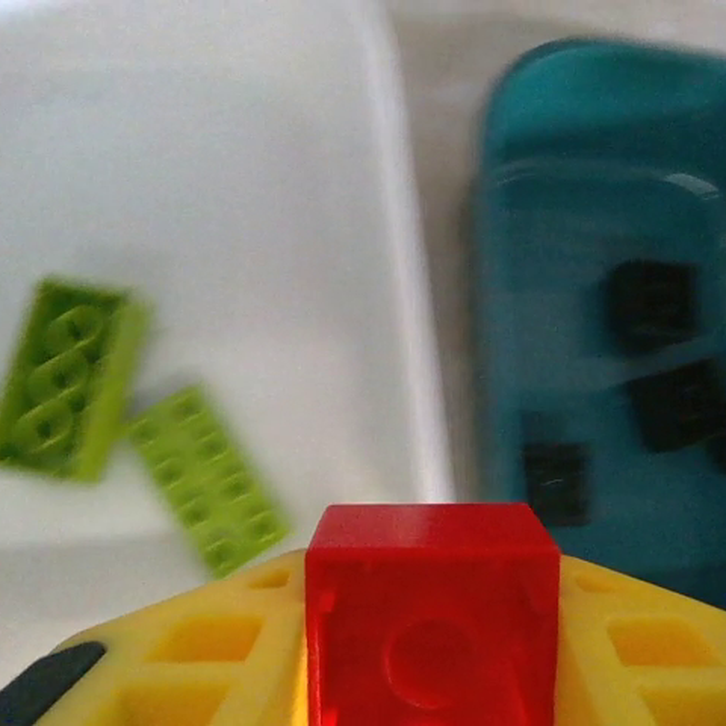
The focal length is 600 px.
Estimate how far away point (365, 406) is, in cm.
22.8
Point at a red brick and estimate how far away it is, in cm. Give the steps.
Pixel: (430, 620)
Edge pixels: (306, 614), (557, 614)
Apparent size = 557 - 306 = 251 px
Real size ≈ 3.0 cm
Depth = focal length · real size / apparent size = 600 · 3.0 / 251 = 7.2 cm
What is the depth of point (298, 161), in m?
0.240
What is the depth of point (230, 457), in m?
0.205
